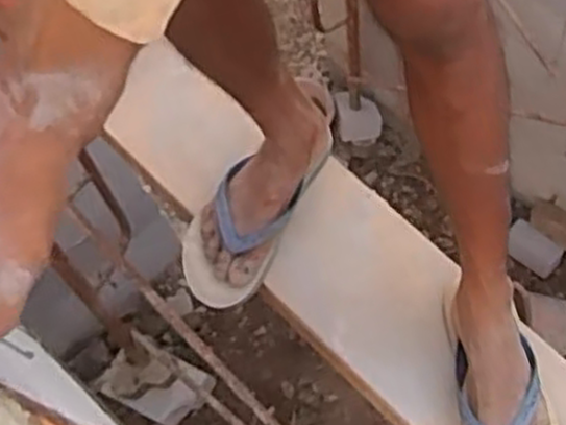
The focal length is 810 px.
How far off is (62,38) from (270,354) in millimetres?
2462

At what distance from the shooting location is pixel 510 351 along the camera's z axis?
832 mm

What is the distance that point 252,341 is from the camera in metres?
2.82

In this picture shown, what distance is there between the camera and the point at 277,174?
97.0 cm

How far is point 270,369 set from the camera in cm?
277.8

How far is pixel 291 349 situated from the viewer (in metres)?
2.79

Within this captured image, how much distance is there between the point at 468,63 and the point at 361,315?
419 millimetres

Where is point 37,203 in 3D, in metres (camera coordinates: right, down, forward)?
(-0.107, -0.005, 0.398)

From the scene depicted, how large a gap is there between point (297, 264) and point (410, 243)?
0.451 ft

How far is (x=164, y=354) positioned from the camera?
8.449ft

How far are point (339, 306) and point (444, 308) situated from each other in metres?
0.12

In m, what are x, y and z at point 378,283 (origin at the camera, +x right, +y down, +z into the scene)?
(0.117, 0.084, 0.971)

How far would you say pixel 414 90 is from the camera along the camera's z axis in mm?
671

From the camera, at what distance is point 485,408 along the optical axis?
2.719 ft

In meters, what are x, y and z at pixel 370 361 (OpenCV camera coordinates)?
(0.102, 0.168, 0.926)

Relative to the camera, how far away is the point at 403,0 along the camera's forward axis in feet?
1.87
